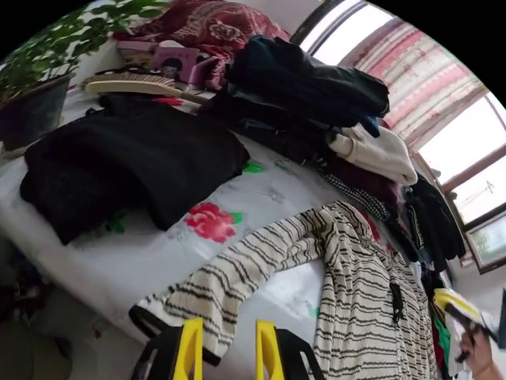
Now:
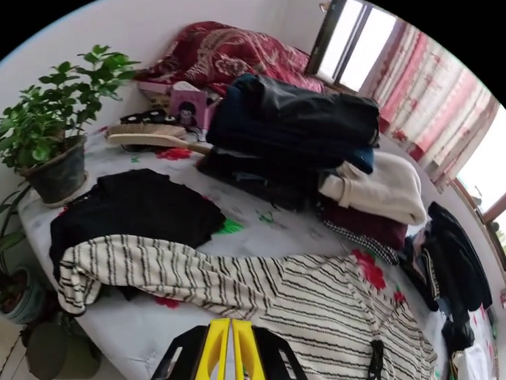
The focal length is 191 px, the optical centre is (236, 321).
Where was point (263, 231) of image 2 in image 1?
[282, 175]
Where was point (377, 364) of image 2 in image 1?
[398, 301]
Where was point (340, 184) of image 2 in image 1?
[349, 142]
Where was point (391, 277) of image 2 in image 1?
[381, 230]
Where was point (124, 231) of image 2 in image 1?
[149, 145]
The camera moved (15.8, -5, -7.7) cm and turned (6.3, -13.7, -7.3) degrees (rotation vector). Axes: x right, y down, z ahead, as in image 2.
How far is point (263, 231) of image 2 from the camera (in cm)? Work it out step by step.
Same point in image 1: (282, 175)
Lens distortion: too large to triangulate
Depth ≈ 41.7 cm
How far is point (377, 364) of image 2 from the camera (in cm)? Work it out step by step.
Same point in image 1: (398, 301)
Lens distortion: too large to triangulate
Depth ≈ 32.1 cm
